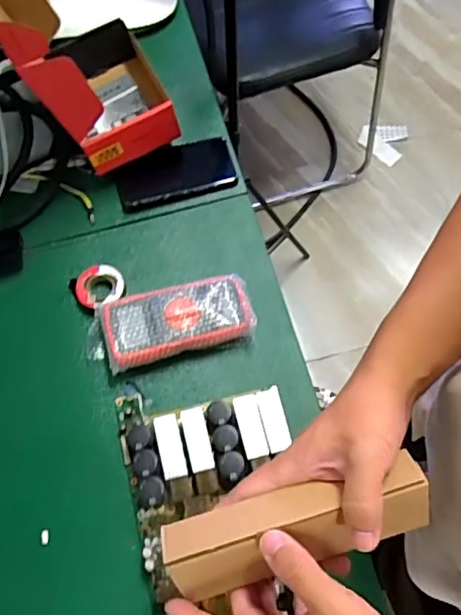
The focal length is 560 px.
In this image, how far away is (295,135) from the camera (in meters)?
1.75

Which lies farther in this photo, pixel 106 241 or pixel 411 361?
pixel 106 241

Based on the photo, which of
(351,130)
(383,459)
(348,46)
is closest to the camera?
(383,459)

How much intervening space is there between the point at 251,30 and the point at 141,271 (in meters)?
0.79

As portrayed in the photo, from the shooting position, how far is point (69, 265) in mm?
759

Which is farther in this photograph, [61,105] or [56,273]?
[56,273]

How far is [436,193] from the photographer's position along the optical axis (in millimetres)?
1691

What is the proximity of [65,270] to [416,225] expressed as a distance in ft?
3.94

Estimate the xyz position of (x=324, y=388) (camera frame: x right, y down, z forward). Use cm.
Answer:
(24.1, 21.3, 142.6)

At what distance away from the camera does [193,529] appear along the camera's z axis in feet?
1.18

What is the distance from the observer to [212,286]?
70.2 centimetres

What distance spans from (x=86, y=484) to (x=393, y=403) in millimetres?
428

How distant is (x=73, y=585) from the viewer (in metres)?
0.60

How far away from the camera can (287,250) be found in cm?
160.0

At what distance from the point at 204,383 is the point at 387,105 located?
1.42 meters

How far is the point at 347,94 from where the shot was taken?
178.8 cm

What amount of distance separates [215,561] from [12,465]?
422 mm

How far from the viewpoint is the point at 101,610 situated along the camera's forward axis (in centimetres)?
58.9

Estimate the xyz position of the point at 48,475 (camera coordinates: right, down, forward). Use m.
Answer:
(-0.221, 0.206, 0.659)

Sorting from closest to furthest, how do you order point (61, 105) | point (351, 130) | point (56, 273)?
point (61, 105) → point (56, 273) → point (351, 130)

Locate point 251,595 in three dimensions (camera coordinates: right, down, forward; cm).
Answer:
(1.4, 20.1, 37.1)

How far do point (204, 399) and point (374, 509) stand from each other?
0.38 meters

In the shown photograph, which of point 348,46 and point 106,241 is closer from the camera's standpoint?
point 106,241
